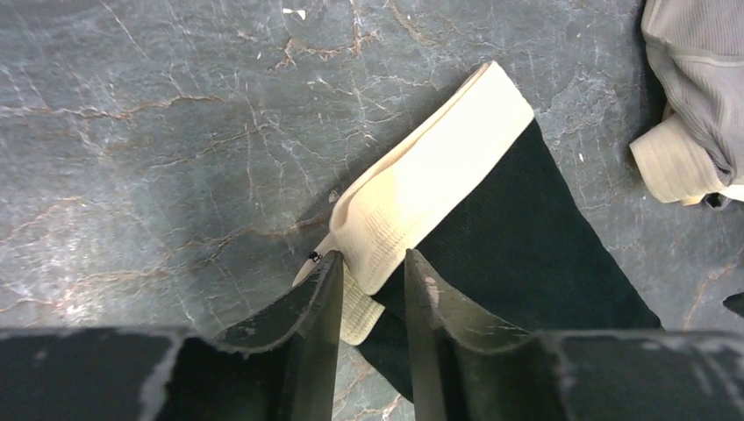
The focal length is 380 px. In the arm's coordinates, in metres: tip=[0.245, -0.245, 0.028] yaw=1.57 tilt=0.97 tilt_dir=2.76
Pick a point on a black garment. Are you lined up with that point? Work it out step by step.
Black garment: pixel (515, 249)
Going straight down, the gripper lands at: (373, 259)
Gap right in the picture ~ 0.089 m
Gap up in the picture ~ -0.002 m
Picture right, in the arm's axes = (cos(yaw), sin(yaw)) = (cos(1.57), sin(1.57)) = (0.001, 1.000)
Picture up, in the arm's axes = (-sin(yaw), cos(yaw)) = (-1.000, 0.001)
Move = gap right * picture right + gap up * picture up = 0.089 * (0.001, 1.000) + (-0.002) * (-1.000, 0.001) = (0.002, 0.089) m
New position = tip + move = (0.245, -0.245) + (0.002, 0.089) = (0.247, -0.156) m
Distance to move = sqrt(0.002**2 + 0.089**2) = 0.089 m
Lined up (within 0.02 m)? 0.089 >= 0.02, so no
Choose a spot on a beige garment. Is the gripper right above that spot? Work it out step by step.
Beige garment: pixel (406, 192)
Going straight down, the gripper lands at: (373, 259)
Gap right in the picture ~ 0.016 m
Gap up in the picture ~ 0.027 m
Picture right, in the arm's axes = (cos(yaw), sin(yaw)) = (cos(1.57), sin(1.57)) = (0.001, 1.000)
Picture up, in the arm's axes = (-sin(yaw), cos(yaw)) = (-1.000, 0.001)
Move = gap right * picture right + gap up * picture up = 0.016 * (0.001, 1.000) + 0.027 * (-1.000, 0.001) = (-0.027, 0.016) m
New position = tip + move = (0.245, -0.245) + (-0.027, 0.016) = (0.218, -0.229) m
Distance to move = sqrt((-0.027)**2 + 0.016**2) = 0.031 m
Lined up (within 0.02 m)? 0.031 >= 0.02, so no
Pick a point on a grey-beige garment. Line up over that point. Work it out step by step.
Grey-beige garment: pixel (688, 153)
Going straight down, the gripper lands at: (373, 259)
Gap right in the picture ~ 0.211 m
Gap up in the picture ~ 0.052 m
Picture right, in the arm's axes = (cos(yaw), sin(yaw)) = (cos(1.57), sin(1.57)) = (0.001, 1.000)
Picture up, in the arm's axes = (-sin(yaw), cos(yaw)) = (-1.000, 0.001)
Move = gap right * picture right + gap up * picture up = 0.211 * (0.001, 1.000) + 0.052 * (-1.000, 0.001) = (-0.052, 0.211) m
New position = tip + move = (0.245, -0.245) + (-0.052, 0.211) = (0.193, -0.034) m
Distance to move = sqrt((-0.052)**2 + 0.211**2) = 0.217 m
Lined up before the move (within 0.02 m)? 0.217 >= 0.02, so no
